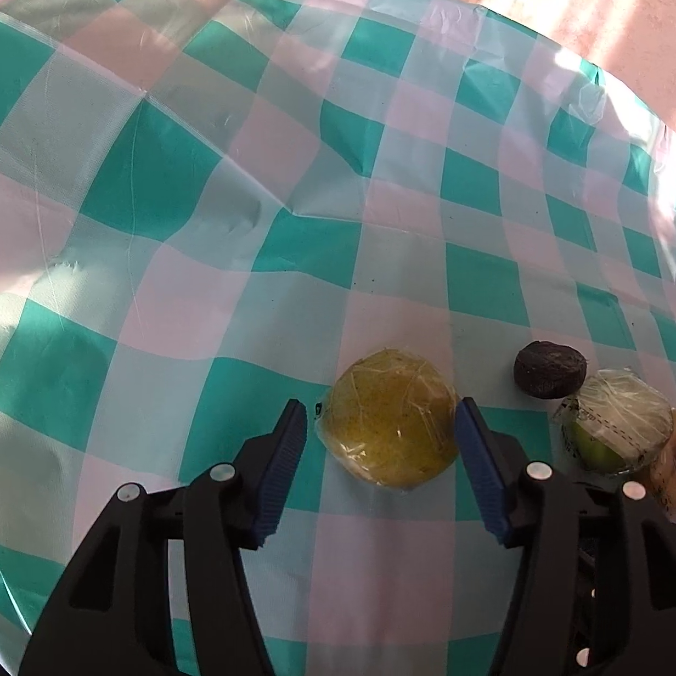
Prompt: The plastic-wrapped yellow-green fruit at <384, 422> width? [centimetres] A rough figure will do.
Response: 6

